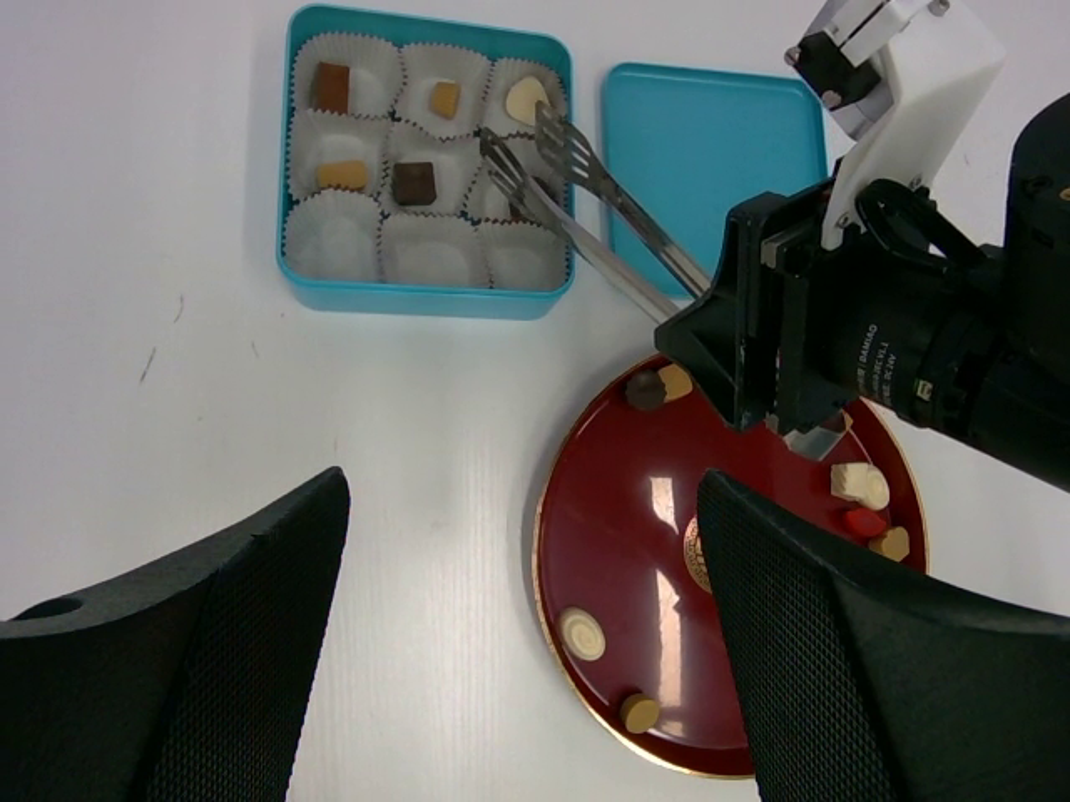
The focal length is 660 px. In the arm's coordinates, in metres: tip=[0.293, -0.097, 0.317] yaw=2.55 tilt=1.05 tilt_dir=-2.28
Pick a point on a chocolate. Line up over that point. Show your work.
Chocolate: at (415, 182)
Where the gripper would land: (436, 502)
Offset right in the image: about -0.021 m
Offset up in the image: about 0.214 m
Image right, in the arm's axes = (cos(yaw), sin(yaw)) = (cos(2.55), sin(2.55)) = (-0.830, 0.558)
Image up, in the arm's axes = (-sin(yaw), cos(yaw)) = (-0.558, -0.830)
Move = offset right * image right + offset up * image up = -0.021 * (-0.830, 0.558) + 0.214 * (-0.558, -0.830) = (-0.102, -0.189) m
Target = tip + move = (0.293, -0.097) + (-0.102, -0.189) = (0.191, -0.286) m
Distance to move = sqrt((-0.102)^2 + (-0.189)^2) = 0.215 m
Lined up before moving (within 0.02 m)? 0.215 >= 0.02, so no
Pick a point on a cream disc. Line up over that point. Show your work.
Cream disc: at (585, 632)
Where the gripper would land: (436, 502)
Offset right in the image: about 0.100 m
Offset up in the image: about -0.086 m
Image right, in the arm's axes = (cos(yaw), sin(yaw)) = (cos(2.55), sin(2.55)) = (-0.830, 0.558)
Image up, in the arm's axes = (-sin(yaw), cos(yaw)) = (-0.558, -0.830)
Move = offset right * image right + offset up * image up = 0.100 * (-0.830, 0.558) + (-0.086) * (-0.558, -0.830) = (-0.035, 0.127) m
Target = tip + move = (0.293, -0.097) + (-0.035, 0.127) = (0.258, 0.030) m
Distance to move = sqrt((-0.035)^2 + 0.127^2) = 0.132 m
Lined up before moving (within 0.02 m)? 0.132 >= 0.02, so no
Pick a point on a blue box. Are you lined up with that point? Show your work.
Blue box: at (428, 301)
Where the gripper would land: (436, 502)
Offset right in the image: about -0.010 m
Offset up in the image: about 0.126 m
Image right, in the arm's axes = (cos(yaw), sin(yaw)) = (cos(2.55), sin(2.55)) = (-0.830, 0.558)
Image up, in the arm's axes = (-sin(yaw), cos(yaw)) = (-0.558, -0.830)
Move = offset right * image right + offset up * image up = -0.010 * (-0.830, 0.558) + 0.126 * (-0.558, -0.830) = (-0.062, -0.110) m
Target = tip + move = (0.293, -0.097) + (-0.062, -0.110) = (0.231, -0.207) m
Distance to move = sqrt((-0.062)^2 + (-0.110)^2) = 0.126 m
Lined up (within 0.02 m)? 0.126 >= 0.02, so no
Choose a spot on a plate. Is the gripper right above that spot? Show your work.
Plate: at (644, 533)
Where the gripper would land: (436, 502)
Offset right in the image: about 0.146 m
Offset up in the image: about -0.022 m
Image right, in the arm's axes = (cos(yaw), sin(yaw)) = (cos(2.55), sin(2.55)) = (-0.830, 0.558)
Image up, in the arm's axes = (-sin(yaw), cos(yaw)) = (-0.558, -0.830)
Move = offset right * image right + offset up * image up = 0.146 * (-0.830, 0.558) + (-0.022) * (-0.558, -0.830) = (-0.109, 0.100) m
Target = tip + move = (0.293, -0.097) + (-0.109, 0.100) = (0.184, 0.003) m
Distance to move = sqrt((-0.109)^2 + 0.100^2) = 0.148 m
Lined up (within 0.02 m)? 0.148 >= 0.02, so no
